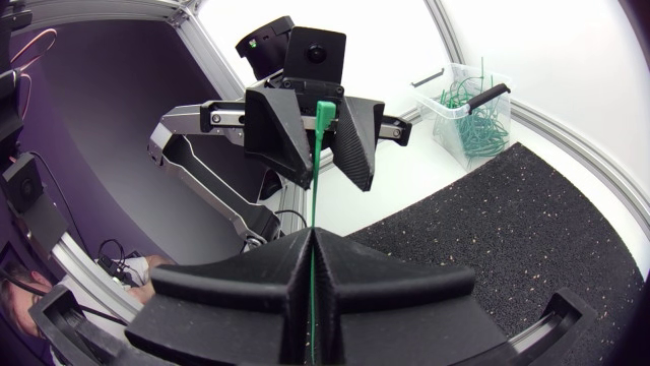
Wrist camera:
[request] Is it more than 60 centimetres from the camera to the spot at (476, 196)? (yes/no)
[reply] no
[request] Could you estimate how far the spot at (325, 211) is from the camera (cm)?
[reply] 63.3 centimetres
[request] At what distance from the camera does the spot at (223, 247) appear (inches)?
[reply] 61.5 inches
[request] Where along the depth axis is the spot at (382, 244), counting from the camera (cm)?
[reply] 42.6 centimetres
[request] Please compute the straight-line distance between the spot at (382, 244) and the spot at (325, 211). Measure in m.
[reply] 0.234 metres
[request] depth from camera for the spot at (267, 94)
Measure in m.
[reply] 0.133 metres
